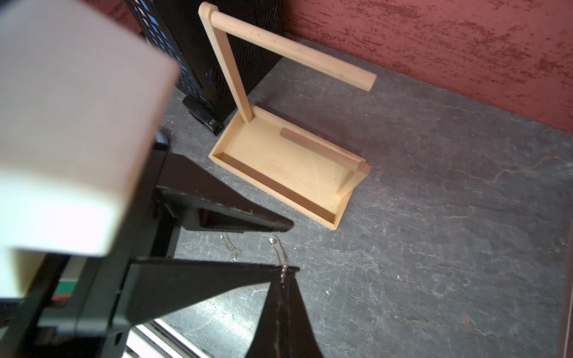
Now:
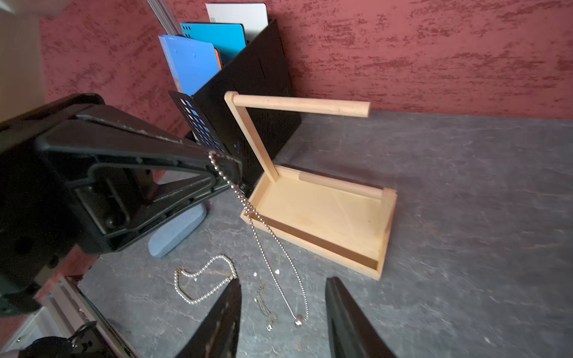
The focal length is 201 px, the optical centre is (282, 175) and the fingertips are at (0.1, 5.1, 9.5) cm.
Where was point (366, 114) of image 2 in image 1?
[366, 88]
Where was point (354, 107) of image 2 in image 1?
[358, 76]
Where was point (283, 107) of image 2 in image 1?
[276, 49]
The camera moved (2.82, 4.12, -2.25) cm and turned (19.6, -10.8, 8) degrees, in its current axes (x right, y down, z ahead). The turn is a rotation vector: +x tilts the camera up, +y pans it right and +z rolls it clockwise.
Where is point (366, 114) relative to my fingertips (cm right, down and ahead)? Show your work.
In image 1: (366, 88)
Lens distortion: small, but non-square pixels can throw off triangulation
Depth ≈ 25.2 cm
Right of the camera ≈ 10.4 cm
Down from the camera ≈ -7.1 cm
From the fingertips = (right, down, depth) - fingertips = (10.4, -7.1, 25.2) - (0.1, 5.1, 9.5) = (10.3, -12.2, 15.7) cm
Between the fingers? no
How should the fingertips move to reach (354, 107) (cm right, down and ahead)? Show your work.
In image 1: (358, 76)
Lens distortion: small, but non-square pixels can throw off triangulation
Depth ≈ 25.6 cm
Right of the camera ≈ 9.1 cm
Down from the camera ≈ -8.1 cm
From the fingertips = (right, down, depth) - fingertips = (9.1, -8.1, 25.6) - (0.1, 5.1, 9.5) = (9.0, -13.2, 16.1) cm
Between the fingers? no
